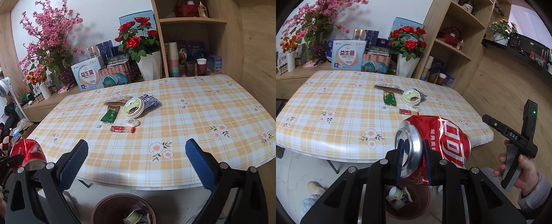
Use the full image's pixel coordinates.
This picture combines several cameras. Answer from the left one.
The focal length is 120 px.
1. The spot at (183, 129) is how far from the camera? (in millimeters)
348mm
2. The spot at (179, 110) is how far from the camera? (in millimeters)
426mm
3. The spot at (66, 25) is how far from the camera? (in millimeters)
742mm
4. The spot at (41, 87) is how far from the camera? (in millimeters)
1024mm
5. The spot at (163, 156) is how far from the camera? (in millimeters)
292mm
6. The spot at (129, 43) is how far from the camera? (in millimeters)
565mm
